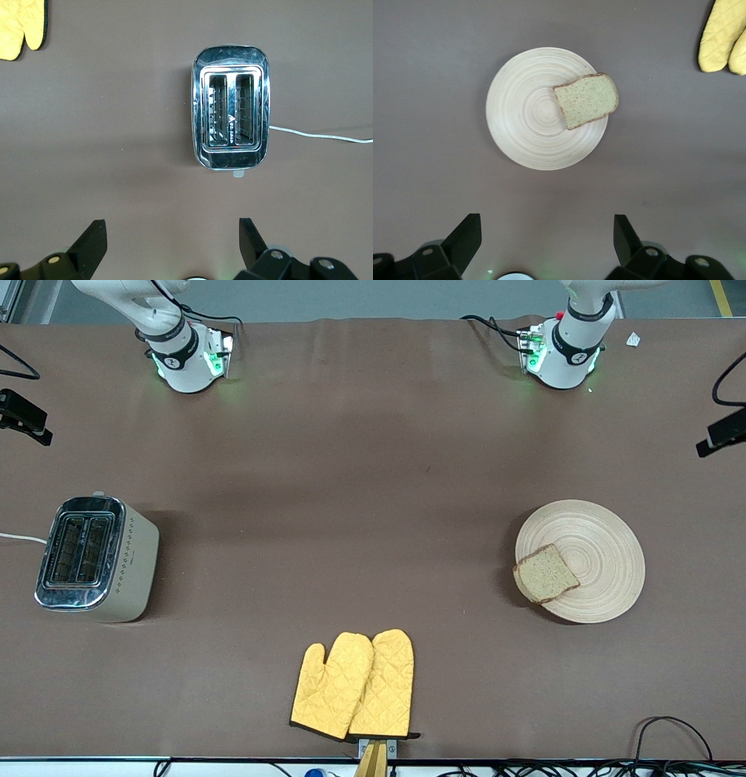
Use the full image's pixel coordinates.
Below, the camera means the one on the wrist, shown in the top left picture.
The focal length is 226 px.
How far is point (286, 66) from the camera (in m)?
0.606
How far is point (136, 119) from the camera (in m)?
0.626
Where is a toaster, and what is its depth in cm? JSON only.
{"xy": [231, 113], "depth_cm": 45.4}
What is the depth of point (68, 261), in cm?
10.4
